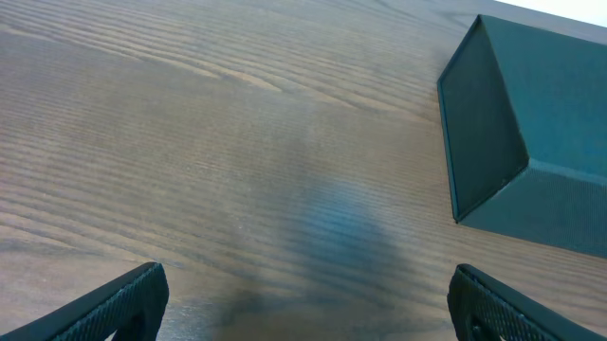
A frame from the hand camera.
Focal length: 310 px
Relative to pixel <572, 152>, pixel <129, 98> is further back by 72 mm.
Relative to the camera, pixel <302, 275> sits at a depth of 199 mm.
When pixel <123, 134> and pixel <299, 110> are compared by distance to the camera, the closer is pixel <123, 134>.
